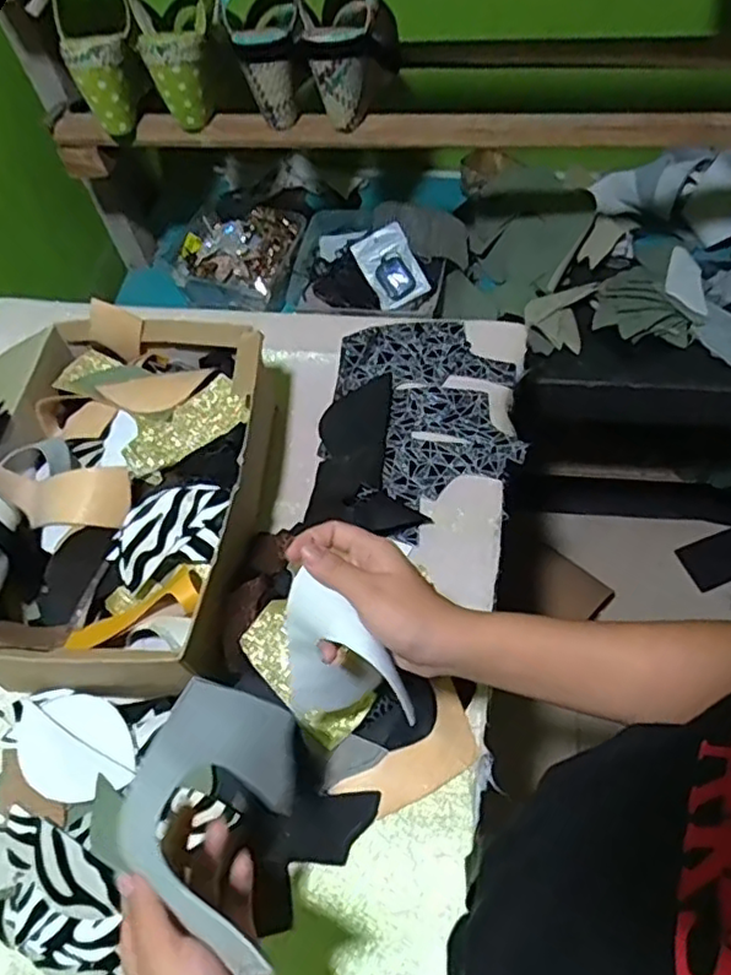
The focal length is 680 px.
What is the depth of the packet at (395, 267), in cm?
87.9
